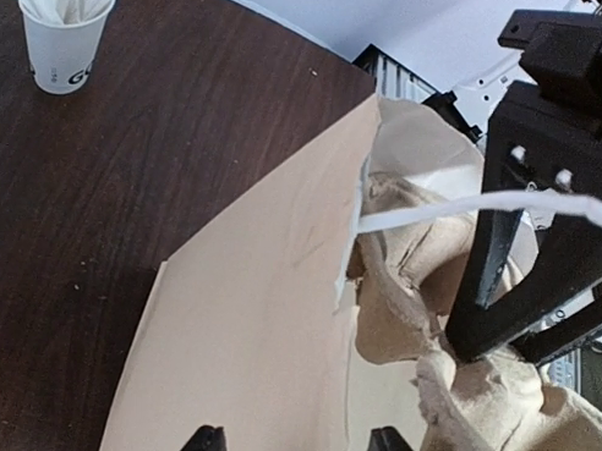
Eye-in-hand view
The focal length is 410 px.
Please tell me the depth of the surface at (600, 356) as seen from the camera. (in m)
It's roughly 0.712 metres from the lens.
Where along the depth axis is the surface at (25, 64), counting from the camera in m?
0.351 metres, roughly.
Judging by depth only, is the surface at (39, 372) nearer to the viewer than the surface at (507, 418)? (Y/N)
N
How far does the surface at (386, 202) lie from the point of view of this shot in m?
I'd estimate 0.150 metres.
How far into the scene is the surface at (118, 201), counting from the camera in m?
The camera is 0.359 metres from the surface at (118, 201).
